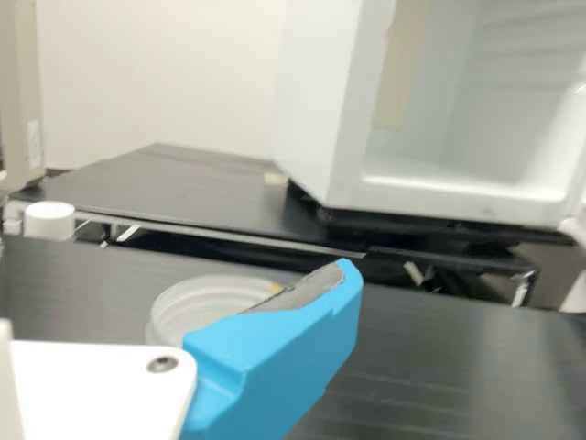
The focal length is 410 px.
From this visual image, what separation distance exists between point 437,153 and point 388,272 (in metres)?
0.323

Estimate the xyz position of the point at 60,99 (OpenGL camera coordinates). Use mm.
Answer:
(-609, 315, -1090)

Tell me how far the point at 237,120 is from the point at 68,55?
0.453m

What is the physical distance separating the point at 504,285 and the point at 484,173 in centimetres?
19.1

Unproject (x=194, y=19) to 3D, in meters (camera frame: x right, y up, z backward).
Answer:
(-0.241, 0.491, -1.021)

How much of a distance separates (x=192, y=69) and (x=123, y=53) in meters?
0.177

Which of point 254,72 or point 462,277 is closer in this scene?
point 462,277

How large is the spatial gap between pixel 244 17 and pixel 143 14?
0.819 feet

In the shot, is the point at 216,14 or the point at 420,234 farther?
the point at 216,14

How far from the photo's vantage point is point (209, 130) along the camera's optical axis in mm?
1106

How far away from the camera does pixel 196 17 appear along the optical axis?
101.9cm

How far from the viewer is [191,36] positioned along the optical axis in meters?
1.033

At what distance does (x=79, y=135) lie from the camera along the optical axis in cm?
112.0

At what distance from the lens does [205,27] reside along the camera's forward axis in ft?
3.365

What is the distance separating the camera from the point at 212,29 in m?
1.027

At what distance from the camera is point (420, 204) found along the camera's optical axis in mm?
425

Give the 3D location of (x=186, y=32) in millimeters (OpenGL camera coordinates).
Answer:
(-264, 463, -1030)

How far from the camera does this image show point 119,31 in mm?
1033

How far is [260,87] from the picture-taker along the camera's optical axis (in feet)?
3.496

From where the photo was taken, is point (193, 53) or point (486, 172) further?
point (193, 53)

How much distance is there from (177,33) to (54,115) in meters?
0.399
